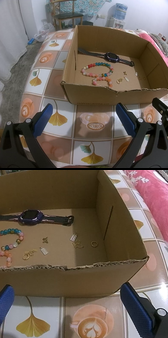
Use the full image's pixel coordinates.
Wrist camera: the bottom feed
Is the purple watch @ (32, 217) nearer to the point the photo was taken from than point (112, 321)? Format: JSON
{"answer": false}
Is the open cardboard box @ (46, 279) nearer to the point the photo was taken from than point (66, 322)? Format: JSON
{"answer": true}
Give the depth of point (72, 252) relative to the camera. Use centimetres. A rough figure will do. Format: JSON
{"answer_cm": 25}
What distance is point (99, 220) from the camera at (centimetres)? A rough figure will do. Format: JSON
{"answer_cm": 29}
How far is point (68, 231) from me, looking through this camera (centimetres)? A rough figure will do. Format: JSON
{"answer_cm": 27}
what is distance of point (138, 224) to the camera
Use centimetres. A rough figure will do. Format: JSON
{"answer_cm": 28}
